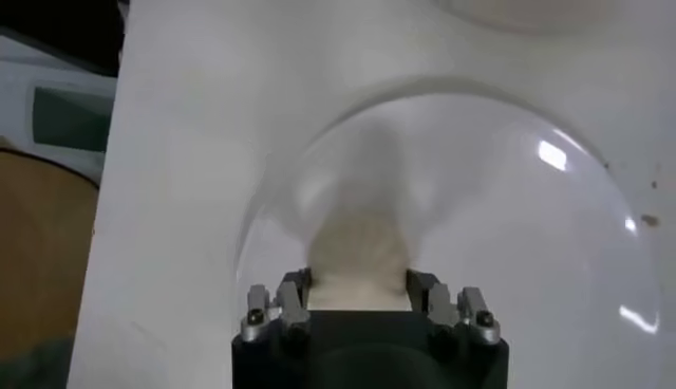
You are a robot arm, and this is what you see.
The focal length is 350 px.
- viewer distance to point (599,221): 27.5 cm
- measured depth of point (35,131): 76.9 cm
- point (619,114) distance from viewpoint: 29.5 cm
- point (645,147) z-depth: 29.6 cm
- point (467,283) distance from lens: 27.7 cm
